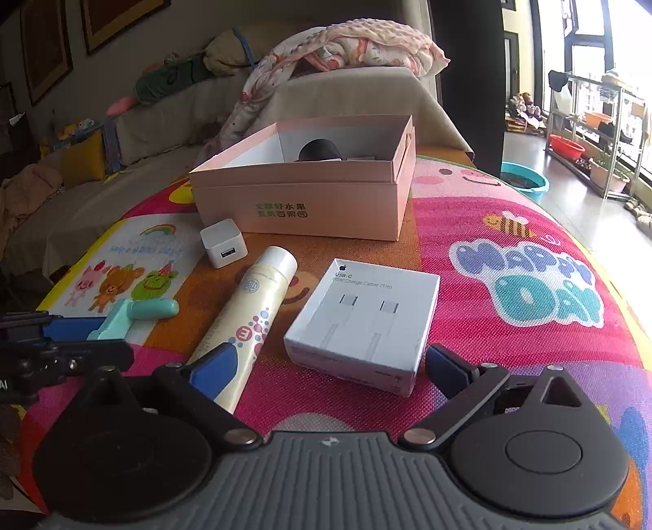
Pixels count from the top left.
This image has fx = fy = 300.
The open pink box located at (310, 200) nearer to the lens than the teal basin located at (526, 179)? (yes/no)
Yes.
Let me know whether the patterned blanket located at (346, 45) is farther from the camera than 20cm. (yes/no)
Yes.
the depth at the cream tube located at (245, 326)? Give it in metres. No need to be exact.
0.17m.
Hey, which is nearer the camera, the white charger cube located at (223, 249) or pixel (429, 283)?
Pixel (429, 283).
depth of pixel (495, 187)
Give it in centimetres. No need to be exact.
30cm.
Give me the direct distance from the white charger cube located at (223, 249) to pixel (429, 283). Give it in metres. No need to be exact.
0.17m.
